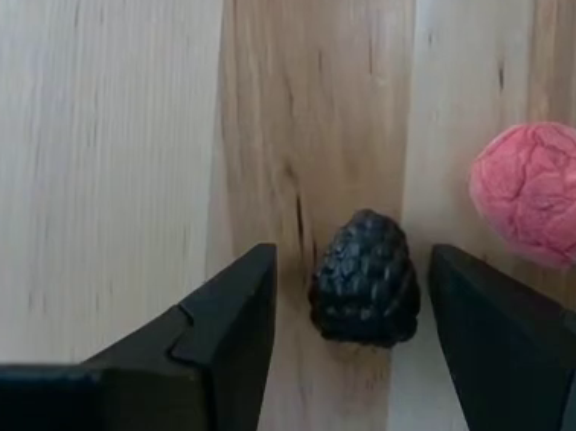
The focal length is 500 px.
Prompt: How far is the dark blackberry from the end of the gripper fingers?
(A) 0.6 in
(B) 5.6 in
(C) 1.2 in
(D) 2.6 in
Response: A

